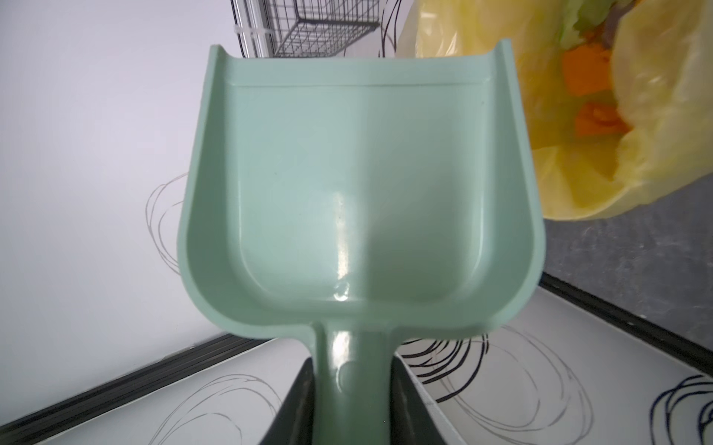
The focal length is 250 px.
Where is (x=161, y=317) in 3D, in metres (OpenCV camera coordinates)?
(-0.328, 0.146, 0.422)

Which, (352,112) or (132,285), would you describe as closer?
(352,112)

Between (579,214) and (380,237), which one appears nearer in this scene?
(380,237)

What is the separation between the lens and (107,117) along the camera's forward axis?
1.056 ft

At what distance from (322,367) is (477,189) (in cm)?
9.8

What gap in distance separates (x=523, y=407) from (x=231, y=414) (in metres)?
0.42

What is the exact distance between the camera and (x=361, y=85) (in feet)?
0.42

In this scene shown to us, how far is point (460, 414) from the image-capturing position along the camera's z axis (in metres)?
0.35

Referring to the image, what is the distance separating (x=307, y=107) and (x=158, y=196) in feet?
1.18

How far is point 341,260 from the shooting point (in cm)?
12.0

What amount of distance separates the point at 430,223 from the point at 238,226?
3.71 inches

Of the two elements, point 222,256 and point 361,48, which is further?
point 361,48

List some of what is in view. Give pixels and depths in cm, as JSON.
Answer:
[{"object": "yellow bag", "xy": [637, 115], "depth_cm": 13.2}]

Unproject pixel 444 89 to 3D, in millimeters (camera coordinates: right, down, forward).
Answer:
(46, -65, 126)

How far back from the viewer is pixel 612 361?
0.38 m

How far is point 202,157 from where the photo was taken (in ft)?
0.36

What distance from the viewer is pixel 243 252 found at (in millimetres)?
123

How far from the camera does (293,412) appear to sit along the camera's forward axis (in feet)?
0.22
